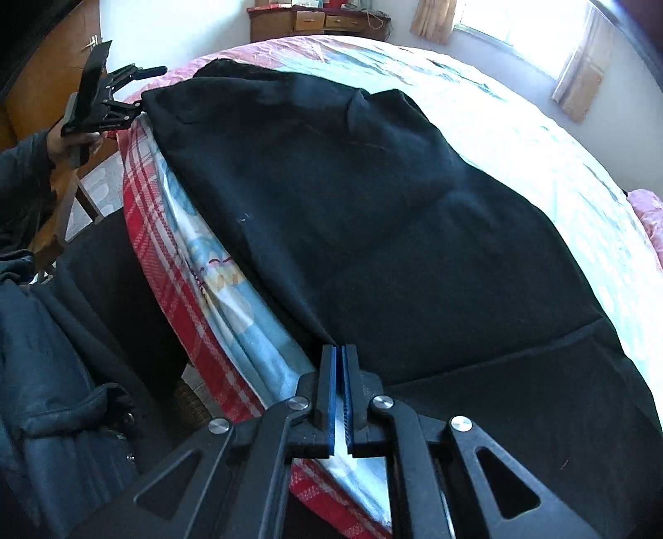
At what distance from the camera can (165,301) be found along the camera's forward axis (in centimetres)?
14.9

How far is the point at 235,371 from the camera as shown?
122 millimetres

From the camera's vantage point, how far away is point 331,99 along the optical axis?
0.19m

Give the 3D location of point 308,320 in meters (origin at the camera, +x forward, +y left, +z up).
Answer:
(0.128, 0.013, -0.018)

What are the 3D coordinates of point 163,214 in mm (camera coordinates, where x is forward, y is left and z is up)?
(155, 129, 54)

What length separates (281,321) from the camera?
129 mm

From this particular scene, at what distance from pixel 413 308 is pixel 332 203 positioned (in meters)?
0.09

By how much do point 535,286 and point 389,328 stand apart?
0.389ft

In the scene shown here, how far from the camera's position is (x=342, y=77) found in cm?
32.5

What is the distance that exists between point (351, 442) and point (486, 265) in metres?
0.14

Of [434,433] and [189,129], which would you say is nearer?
[434,433]

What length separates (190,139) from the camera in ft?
0.59

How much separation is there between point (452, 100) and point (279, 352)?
506 mm

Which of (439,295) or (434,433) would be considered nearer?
(434,433)

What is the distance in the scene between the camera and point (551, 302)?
136mm

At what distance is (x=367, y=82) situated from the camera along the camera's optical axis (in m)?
0.32

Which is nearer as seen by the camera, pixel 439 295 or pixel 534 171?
pixel 439 295

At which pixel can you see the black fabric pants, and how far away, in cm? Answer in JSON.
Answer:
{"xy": [373, 216], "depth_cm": 15.9}
